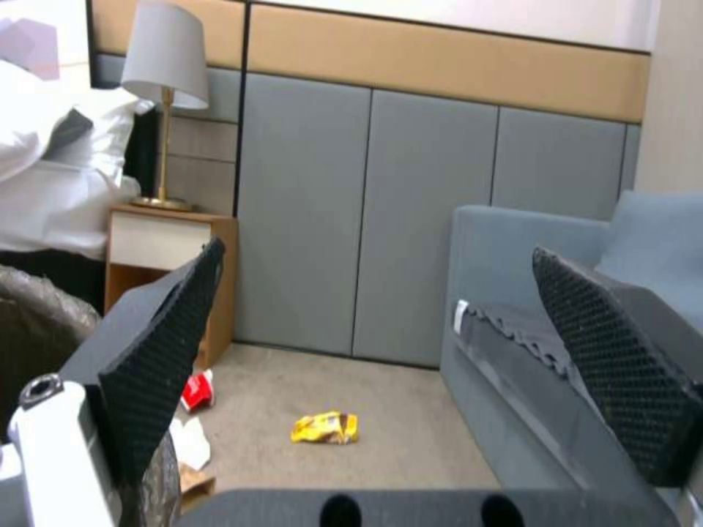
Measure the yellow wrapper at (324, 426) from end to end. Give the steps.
True span ≈ 17.8 cm
Endpoints: (294, 425), (358, 428)
Apparent span = sqrt((358 - 294)^2 + (428 - 425)^2) = 64 px
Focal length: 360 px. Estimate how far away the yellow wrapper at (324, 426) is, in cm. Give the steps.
Distance = focal length * true span / apparent span = 360 * 17.8 / 64 = 100.1 cm
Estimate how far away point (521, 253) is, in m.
1.368
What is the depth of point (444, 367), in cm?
150.2
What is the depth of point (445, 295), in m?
1.594
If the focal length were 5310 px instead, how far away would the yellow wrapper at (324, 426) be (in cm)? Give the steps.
Distance = focal length * true span / apparent span = 5310 * 17.8 / 64 = 1476.8 cm
